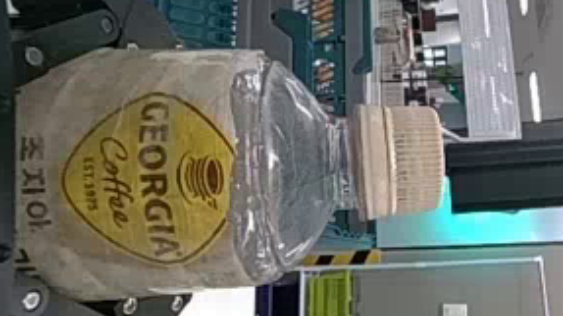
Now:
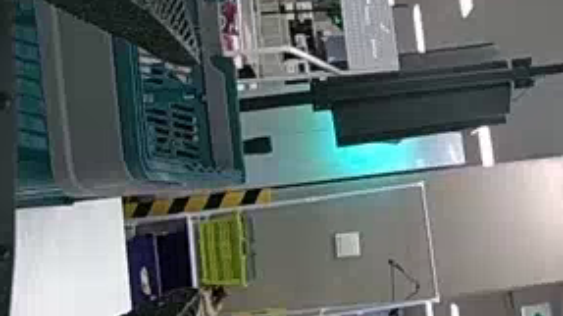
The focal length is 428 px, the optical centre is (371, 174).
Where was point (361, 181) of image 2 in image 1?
[470, 250]
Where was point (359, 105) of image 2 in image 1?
[480, 172]
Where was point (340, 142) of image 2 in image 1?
[455, 208]
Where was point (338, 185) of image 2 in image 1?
[446, 252]
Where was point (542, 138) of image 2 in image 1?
out of view
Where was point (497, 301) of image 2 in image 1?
out of view
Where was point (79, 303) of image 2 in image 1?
out of view
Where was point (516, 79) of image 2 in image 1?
out of view
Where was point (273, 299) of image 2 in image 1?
out of view
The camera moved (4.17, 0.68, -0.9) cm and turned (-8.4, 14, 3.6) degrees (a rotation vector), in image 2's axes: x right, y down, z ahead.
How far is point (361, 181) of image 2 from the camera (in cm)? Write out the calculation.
In image 1: (470, 250)
Lens distortion: small
Without the rotation = (470, 250) rotated by (8.4, -14, -3.6) degrees = (365, 182)
Shift in x = 365 - 361 = 4 px, too small to triangulate
Depth by eye: about 236.4 cm
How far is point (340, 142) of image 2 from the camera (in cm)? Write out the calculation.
In image 1: (455, 208)
Lens distortion: small
Without the rotation = (455, 208) rotated by (8.4, -14, -3.6) degrees = (349, 143)
Shift in x = 349 - 340 = 9 px, too small to triangulate
Depth by eye: about 171.3 cm
